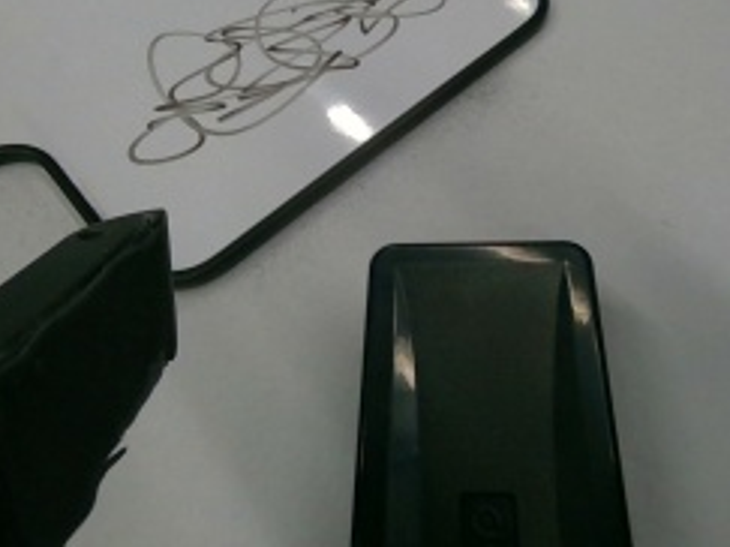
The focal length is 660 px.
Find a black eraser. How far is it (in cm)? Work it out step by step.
Pixel: (479, 398)
Edge pixels: (361, 393), (608, 393)
Size in pixels = 608 - 361 = 247 px
Real size: about 4.8 cm
Distance = focal length * real size / size in pixels = 660 * 4.8 / 247 = 12.8 cm
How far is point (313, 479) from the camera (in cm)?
14.5
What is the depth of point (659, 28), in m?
0.22
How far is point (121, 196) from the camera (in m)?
0.19
